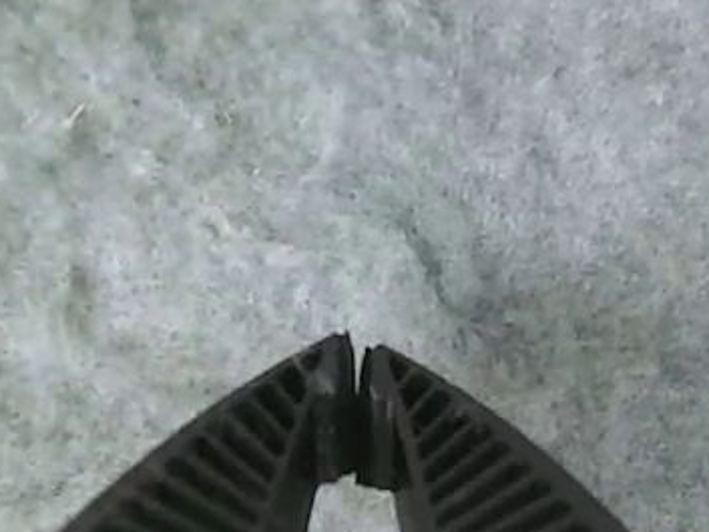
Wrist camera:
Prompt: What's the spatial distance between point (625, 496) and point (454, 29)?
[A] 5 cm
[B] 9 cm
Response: B

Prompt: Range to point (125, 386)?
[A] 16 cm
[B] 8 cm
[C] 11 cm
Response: A

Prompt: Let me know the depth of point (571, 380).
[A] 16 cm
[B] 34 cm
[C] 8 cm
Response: A

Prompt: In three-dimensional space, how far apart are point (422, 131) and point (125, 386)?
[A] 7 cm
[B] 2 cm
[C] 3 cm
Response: A

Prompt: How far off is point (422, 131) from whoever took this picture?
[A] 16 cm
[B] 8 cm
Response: A

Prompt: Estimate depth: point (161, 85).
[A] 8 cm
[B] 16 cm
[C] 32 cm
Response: B

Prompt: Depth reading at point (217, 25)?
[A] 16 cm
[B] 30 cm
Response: A

